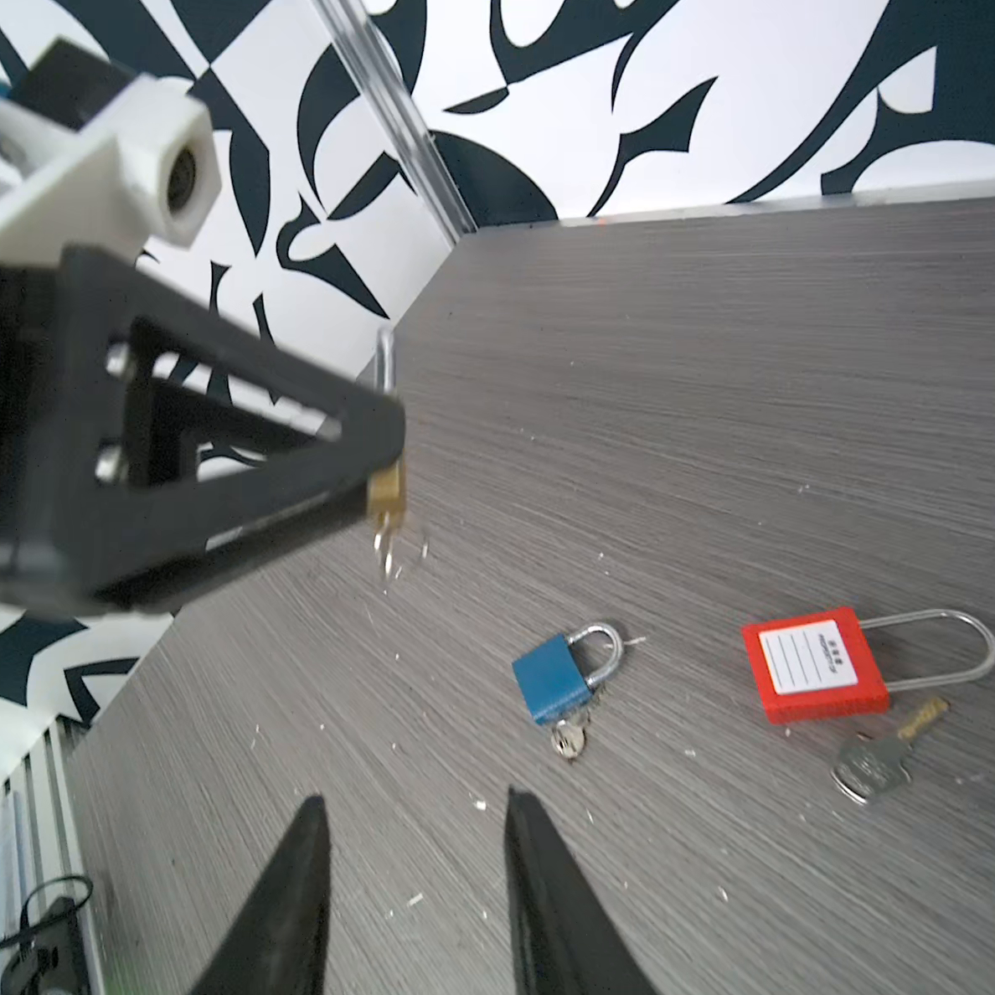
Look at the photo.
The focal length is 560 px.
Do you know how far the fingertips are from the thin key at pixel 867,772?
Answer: 236 millimetres
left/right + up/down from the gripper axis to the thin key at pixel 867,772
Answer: Right by 185 millimetres / down by 109 millimetres
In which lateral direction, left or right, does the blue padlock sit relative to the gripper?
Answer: Right
